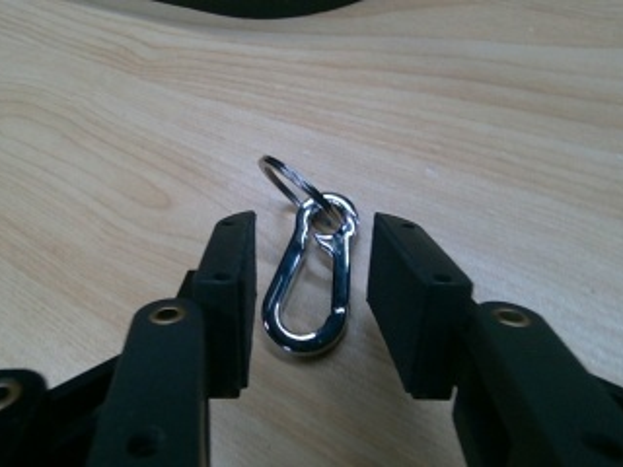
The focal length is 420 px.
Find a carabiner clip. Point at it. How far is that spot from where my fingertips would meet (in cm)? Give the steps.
Where the fingertips would meet: pixel (313, 258), depth ≈ 11.2 cm
Carabiner clip: pixel (302, 345), depth ≈ 11.1 cm
Ahead = object depth - fingertip depth = 11.1 - 11.2 = -0.1 cm
Right of the fingertips ≈ -0.3 cm
Down from the fingertips ≈ 2.3 cm
Straight-line distance = √(ahead² + right² + down²) = √((-0.1)² + (-0.3)² + 2.3²) = 2.3 cm
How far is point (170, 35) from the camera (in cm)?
19.2
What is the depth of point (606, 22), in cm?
15.3
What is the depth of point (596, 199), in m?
0.121
